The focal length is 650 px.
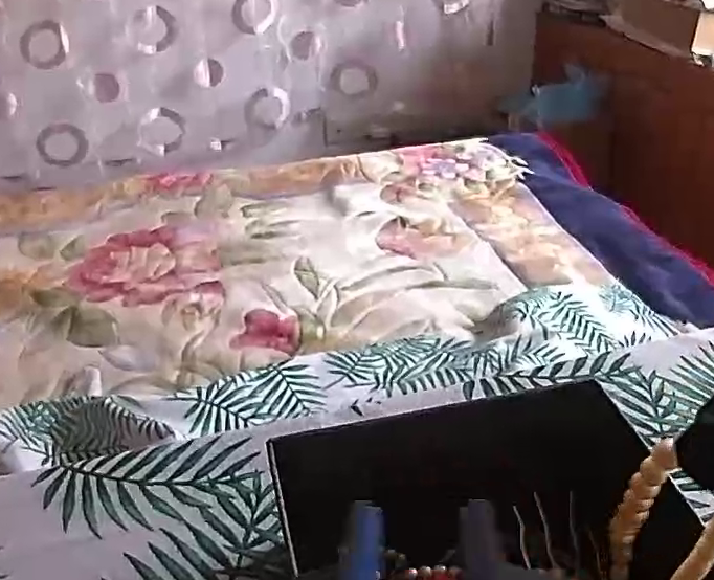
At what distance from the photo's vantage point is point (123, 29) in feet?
5.59

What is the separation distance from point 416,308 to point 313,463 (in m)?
0.68

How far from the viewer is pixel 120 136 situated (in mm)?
1861

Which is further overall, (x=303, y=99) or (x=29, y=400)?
(x=303, y=99)

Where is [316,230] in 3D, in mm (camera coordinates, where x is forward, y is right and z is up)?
(1106, -70, 102)

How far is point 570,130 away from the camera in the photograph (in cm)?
176.0

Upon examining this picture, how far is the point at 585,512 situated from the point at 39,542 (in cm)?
23.0

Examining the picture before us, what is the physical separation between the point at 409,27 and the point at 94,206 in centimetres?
120.4

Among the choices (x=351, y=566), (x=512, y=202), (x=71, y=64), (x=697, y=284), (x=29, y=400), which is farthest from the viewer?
(x=71, y=64)

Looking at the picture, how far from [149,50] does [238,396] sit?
4.766 feet

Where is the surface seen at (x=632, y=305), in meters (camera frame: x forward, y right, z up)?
(0.886, 0.403, -0.017)

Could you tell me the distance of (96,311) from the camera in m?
0.89

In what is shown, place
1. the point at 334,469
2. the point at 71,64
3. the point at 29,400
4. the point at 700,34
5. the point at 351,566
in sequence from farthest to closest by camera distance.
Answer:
the point at 71,64 → the point at 700,34 → the point at 29,400 → the point at 334,469 → the point at 351,566

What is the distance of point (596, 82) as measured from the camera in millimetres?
1761

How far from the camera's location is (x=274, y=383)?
2.324 ft

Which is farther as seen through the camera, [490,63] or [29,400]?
[490,63]

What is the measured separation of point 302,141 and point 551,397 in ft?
6.31

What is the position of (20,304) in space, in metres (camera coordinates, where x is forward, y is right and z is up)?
(0.915, -0.530, -0.010)

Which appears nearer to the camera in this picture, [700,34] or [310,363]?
[310,363]

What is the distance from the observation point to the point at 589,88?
1.75 metres

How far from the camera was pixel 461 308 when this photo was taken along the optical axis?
88.5 cm

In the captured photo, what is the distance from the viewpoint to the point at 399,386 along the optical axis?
0.71 metres

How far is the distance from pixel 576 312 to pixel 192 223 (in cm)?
69.0
